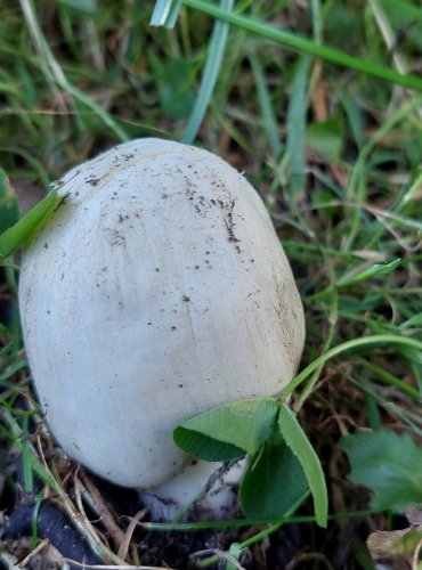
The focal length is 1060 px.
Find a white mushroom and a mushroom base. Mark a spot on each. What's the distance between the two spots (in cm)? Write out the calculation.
White mushroom: pixel (153, 307), depth ≈ 16.9 cm
Mushroom base: pixel (197, 491), depth ≈ 19.2 cm
Gap across the image ≈ 3.5 cm
Depth gap = 19.2 − 16.9 = 2.3 cm
Straight-line distance = √(gap across the image² + depth gap²) = √(3.5² + 2.3²) = 4.2 cm
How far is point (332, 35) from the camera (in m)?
0.279
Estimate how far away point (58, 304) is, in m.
0.173
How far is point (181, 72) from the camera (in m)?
0.256
